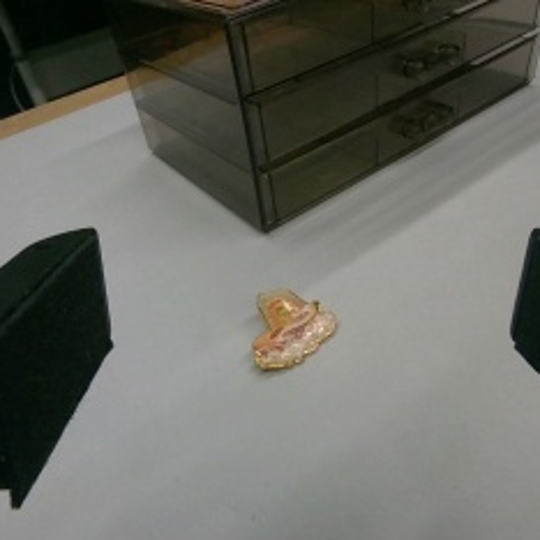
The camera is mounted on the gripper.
The true width of the trinket is 3 centimeters.
In camera coordinates, the trinket has a depth of 20 centimeters.
